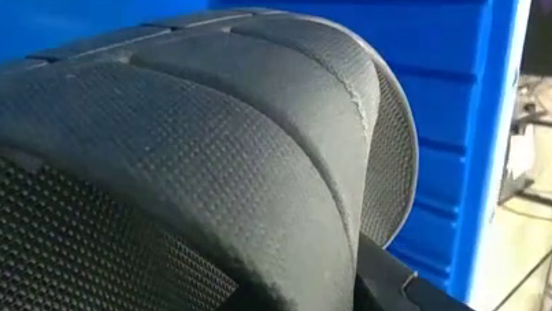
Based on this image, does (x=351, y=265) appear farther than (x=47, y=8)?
No

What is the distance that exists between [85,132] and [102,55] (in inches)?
1.11

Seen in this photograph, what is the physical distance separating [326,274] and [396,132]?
82 mm

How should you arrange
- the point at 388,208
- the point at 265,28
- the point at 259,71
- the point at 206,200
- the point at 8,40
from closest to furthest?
the point at 206,200 < the point at 259,71 < the point at 265,28 < the point at 388,208 < the point at 8,40

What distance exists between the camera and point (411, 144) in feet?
0.468

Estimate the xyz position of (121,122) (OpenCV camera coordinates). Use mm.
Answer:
(-24, -5, 69)

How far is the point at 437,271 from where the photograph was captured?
0.669 ft

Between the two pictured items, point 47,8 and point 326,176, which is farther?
point 47,8

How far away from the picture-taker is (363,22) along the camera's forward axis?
0.200 meters

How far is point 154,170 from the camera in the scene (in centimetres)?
6.2

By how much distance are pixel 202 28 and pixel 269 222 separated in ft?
0.206

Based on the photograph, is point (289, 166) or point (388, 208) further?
point (388, 208)

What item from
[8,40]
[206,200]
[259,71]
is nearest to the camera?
[206,200]

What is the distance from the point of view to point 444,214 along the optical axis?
193mm

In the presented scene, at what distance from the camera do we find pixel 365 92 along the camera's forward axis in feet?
0.364

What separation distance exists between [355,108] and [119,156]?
0.056 m

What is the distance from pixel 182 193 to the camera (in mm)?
61

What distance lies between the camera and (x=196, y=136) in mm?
69

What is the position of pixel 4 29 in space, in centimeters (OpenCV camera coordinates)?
(-12.9, -6.0, 21.5)

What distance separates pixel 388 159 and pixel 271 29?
5.6cm

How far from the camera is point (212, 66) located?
8.6 cm

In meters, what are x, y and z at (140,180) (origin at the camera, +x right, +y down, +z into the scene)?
(-0.018, 0.003, 0.061)

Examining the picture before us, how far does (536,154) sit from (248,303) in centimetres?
372.8
